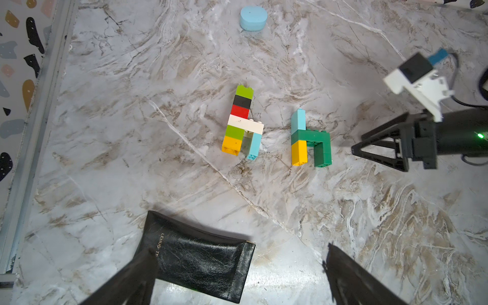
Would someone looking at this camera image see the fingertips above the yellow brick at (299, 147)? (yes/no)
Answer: No.
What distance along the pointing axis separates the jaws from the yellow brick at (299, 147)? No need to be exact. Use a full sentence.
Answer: Along the tool axis, the yellow brick at (299, 147) sits beyond the tool tip by 23 centimetres.
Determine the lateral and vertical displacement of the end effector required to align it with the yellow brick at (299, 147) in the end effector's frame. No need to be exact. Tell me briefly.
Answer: You'd move 11 centimetres right and 4 centimetres down.
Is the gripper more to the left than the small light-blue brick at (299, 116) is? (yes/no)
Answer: Yes.
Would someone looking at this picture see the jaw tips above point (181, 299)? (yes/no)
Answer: Yes.
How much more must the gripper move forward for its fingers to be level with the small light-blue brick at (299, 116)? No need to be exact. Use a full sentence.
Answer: The gripper's remaining advance to be level with the small light-blue brick at (299, 116) is 27 centimetres.
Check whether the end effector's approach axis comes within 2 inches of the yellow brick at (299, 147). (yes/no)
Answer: No.
